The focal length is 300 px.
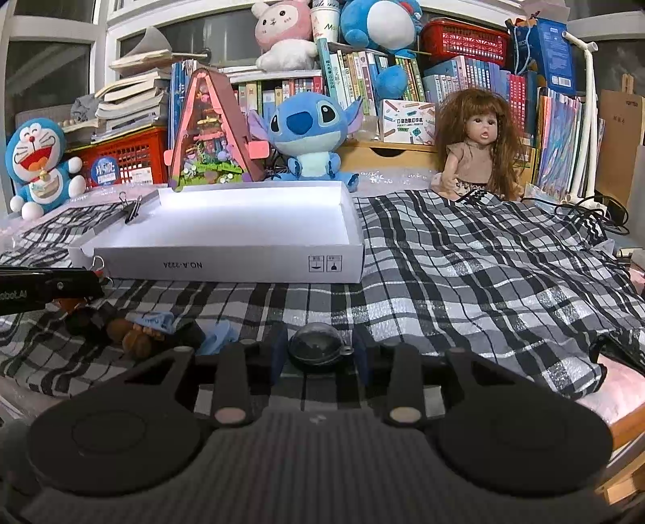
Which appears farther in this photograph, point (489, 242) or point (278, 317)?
point (489, 242)

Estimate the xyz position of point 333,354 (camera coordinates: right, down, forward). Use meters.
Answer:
(0.008, 0.052, 0.154)

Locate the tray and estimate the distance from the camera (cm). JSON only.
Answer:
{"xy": [226, 265], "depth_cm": 23.3}

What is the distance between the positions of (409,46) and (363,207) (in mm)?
499

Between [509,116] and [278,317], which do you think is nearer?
[278,317]

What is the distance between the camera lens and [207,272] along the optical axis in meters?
0.235

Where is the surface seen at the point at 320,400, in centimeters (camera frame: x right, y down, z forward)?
(0.1, 7.5, 14.5)

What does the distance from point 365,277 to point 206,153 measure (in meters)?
0.434

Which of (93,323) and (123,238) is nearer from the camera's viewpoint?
(93,323)

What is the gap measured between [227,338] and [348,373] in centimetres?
7.4

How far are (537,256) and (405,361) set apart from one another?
1.045ft

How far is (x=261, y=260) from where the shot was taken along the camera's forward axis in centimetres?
23.0

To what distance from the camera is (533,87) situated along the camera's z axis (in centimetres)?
50.5

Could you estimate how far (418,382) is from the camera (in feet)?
0.225

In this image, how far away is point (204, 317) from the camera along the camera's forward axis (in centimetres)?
19.8

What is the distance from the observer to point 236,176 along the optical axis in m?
0.534

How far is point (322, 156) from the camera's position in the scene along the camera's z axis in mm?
520

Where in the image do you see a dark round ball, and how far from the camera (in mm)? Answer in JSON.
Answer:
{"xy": [315, 347], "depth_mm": 156}

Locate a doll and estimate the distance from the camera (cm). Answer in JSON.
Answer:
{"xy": [476, 148], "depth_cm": 49.2}

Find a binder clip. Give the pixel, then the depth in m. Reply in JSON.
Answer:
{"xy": [131, 210], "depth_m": 0.348}

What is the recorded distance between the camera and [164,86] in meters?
0.539
